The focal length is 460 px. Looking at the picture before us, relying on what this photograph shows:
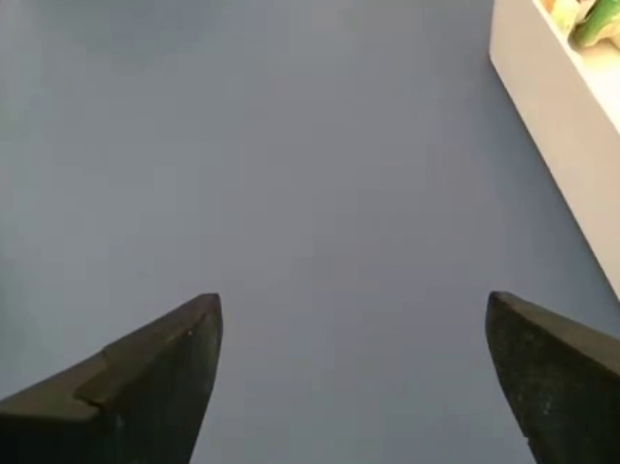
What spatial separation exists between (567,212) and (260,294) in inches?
5.31

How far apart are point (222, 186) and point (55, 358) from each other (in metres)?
0.11

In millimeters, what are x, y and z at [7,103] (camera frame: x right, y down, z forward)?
(-188, -80, 284)

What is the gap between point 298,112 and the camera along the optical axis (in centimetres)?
24.0

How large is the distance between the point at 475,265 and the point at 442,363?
0.04 m

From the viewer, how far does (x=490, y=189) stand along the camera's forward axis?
0.20m

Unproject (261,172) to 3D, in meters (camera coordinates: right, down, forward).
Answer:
(-0.024, -0.029, 0.227)

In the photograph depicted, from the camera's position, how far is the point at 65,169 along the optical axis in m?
0.25

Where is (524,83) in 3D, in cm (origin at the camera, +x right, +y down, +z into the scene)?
(9.3, -6.4, 19.7)

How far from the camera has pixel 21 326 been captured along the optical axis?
213 millimetres

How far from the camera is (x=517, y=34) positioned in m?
0.19

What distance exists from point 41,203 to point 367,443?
0.669 ft

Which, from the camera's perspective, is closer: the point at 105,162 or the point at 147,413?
the point at 147,413

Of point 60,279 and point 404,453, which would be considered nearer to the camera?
point 404,453

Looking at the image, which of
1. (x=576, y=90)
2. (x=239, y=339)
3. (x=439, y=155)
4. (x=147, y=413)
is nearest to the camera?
(x=147, y=413)

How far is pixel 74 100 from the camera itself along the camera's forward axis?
274 millimetres

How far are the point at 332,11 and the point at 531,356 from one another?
238 millimetres

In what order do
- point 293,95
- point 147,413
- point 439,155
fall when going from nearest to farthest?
point 147,413 → point 439,155 → point 293,95

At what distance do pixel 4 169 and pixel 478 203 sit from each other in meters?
0.26

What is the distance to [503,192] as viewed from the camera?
0.657 ft

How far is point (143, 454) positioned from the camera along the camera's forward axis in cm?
6.7

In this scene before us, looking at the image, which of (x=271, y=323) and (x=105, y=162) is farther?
(x=105, y=162)

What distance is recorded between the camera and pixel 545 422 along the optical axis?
0.289 feet
